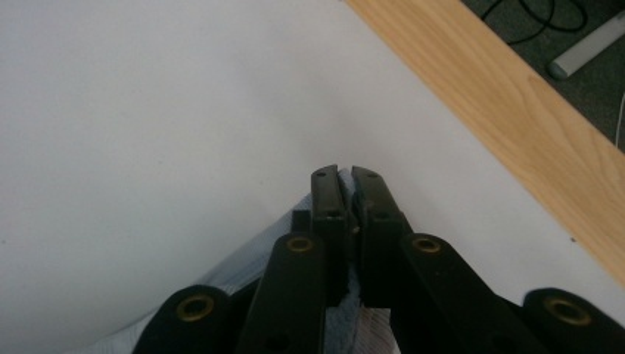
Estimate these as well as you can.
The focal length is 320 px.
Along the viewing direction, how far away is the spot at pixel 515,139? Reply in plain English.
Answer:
Estimated at 8.5 inches.
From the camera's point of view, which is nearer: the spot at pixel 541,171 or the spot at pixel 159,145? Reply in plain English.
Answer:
Closer: the spot at pixel 159,145
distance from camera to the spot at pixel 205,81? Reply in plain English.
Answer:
Its depth is about 7.2 inches.
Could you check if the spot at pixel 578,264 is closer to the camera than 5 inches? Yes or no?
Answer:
no
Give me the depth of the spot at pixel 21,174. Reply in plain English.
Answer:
It's 6.1 inches away.
